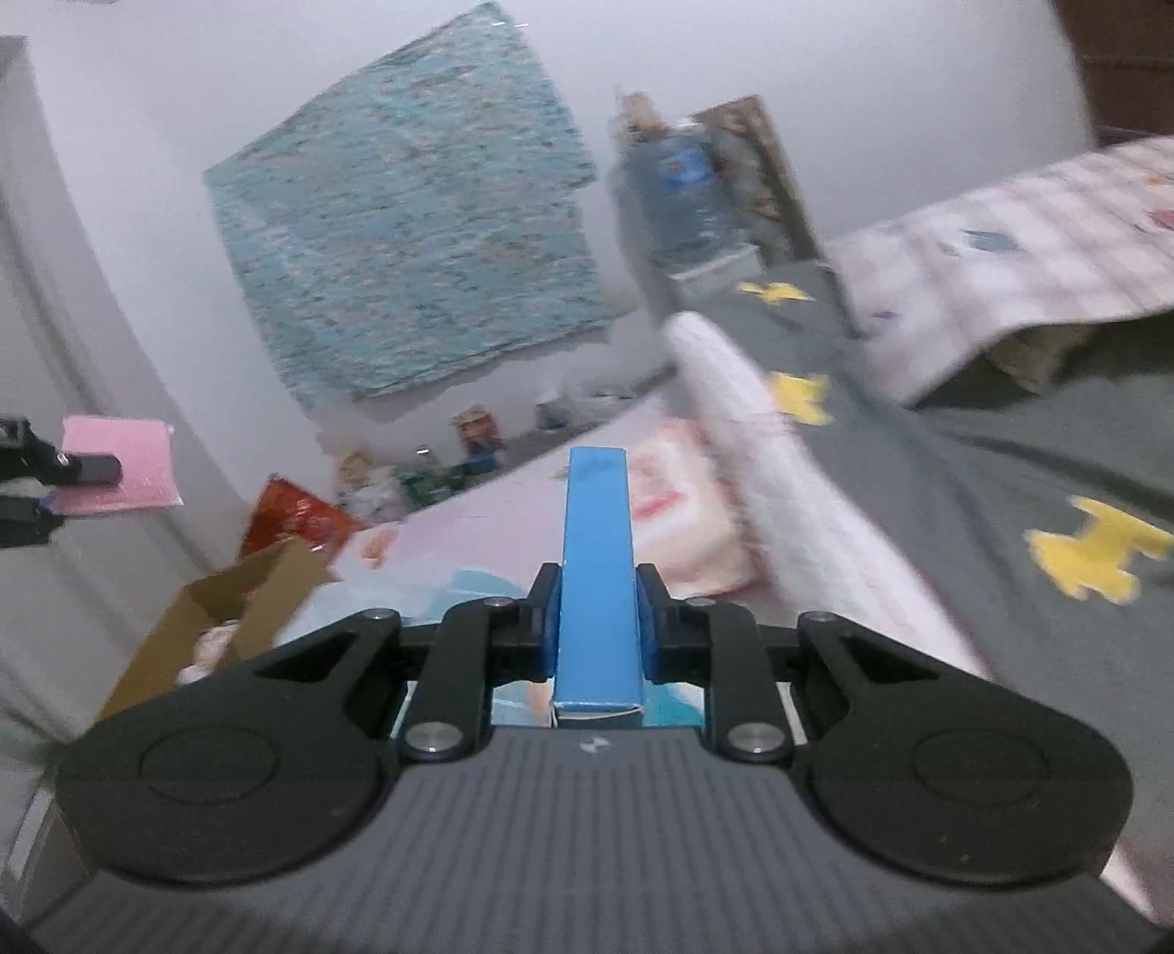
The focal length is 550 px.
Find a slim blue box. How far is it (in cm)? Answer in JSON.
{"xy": [596, 677], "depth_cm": 9.6}
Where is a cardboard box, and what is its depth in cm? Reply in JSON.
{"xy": [266, 607], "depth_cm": 42.9}
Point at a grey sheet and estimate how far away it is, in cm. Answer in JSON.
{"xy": [988, 465], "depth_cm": 24.6}
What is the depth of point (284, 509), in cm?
146.3
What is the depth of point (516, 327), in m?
1.79
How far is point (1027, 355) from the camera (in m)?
0.29
